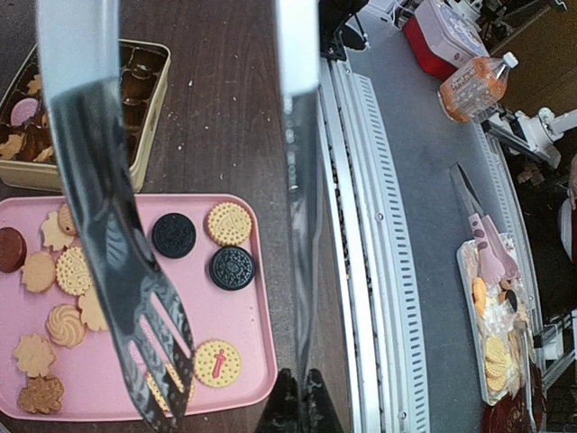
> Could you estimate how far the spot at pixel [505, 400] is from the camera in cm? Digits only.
39.0
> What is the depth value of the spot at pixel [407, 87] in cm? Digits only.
55.6
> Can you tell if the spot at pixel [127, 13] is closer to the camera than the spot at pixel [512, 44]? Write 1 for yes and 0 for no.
1
